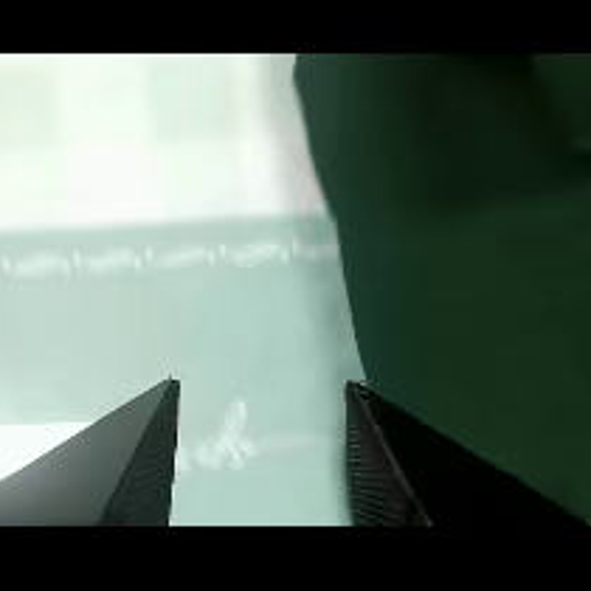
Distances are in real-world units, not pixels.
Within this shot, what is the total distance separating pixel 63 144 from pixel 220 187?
0.072 m

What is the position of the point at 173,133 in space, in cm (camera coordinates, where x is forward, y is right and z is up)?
(29.8, -5.4, 7.2)

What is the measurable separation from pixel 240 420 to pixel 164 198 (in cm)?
12.3

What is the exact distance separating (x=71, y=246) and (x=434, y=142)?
0.562 feet

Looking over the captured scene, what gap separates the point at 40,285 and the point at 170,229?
6.9 cm

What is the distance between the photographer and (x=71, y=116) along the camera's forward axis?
29.3 centimetres

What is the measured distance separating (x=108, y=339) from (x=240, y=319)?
6.6cm

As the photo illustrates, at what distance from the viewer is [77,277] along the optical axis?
1.045 feet

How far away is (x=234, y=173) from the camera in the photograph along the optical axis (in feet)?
1.004

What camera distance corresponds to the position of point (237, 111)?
0.296 meters

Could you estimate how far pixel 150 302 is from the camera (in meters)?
0.326

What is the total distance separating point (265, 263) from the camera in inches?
12.69

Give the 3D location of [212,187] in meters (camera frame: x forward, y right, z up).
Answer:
(0.308, -0.038, 0.049)

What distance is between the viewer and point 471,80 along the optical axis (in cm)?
28.7

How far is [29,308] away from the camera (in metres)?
0.322

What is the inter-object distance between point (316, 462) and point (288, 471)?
1.6cm

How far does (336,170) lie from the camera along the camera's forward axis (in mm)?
304

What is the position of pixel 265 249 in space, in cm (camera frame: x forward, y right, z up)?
(32.0, -1.4, 2.2)
